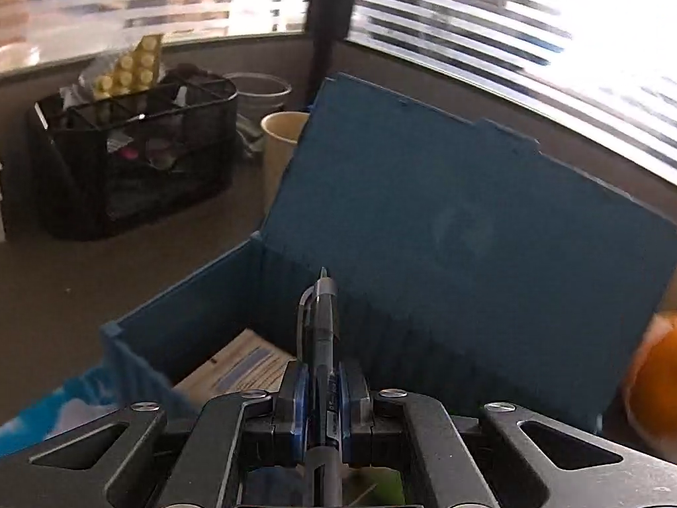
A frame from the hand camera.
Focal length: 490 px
Query: teleop here, will the lid at pixel column 520, row 262 fit between the pads at 80 millimeters open?
Result: nope
